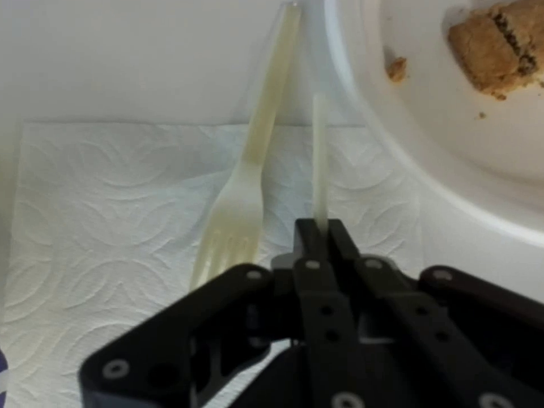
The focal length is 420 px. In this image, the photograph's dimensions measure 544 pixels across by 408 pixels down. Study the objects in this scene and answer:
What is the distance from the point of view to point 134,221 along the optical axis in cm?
18.0

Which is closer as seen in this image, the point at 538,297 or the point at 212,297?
the point at 212,297

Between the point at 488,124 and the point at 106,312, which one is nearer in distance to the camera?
the point at 106,312

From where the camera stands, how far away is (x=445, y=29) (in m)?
0.211

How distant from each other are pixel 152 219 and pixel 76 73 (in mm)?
79

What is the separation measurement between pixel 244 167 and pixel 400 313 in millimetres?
98

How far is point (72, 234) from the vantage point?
6.93 inches

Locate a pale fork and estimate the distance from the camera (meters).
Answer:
[250,170], 0.178 meters

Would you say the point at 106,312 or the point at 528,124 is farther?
the point at 528,124

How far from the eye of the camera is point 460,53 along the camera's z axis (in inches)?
8.15

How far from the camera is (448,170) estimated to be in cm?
18.1

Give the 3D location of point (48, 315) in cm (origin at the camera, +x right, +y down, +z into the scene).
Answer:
(-9.5, 4.7, 16.9)

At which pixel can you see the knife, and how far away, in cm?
(321, 153), 19.0 cm

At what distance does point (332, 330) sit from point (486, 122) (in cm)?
15.8

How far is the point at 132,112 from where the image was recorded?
7.46 inches

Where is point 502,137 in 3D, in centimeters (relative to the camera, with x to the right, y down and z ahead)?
(10.8, -3.1, 20.4)

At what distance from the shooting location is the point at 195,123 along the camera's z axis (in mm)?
192

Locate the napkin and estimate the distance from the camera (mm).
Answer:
[114, 226], 178 mm

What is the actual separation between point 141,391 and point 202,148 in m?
0.125

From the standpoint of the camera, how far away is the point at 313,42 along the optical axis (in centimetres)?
20.5
